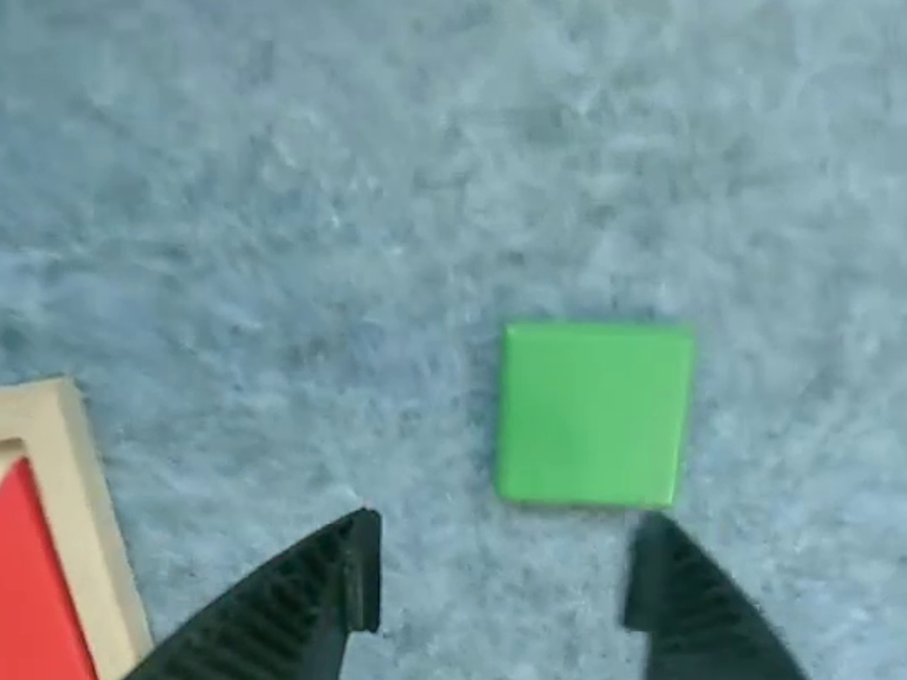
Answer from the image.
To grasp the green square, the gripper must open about 35 millimetres.
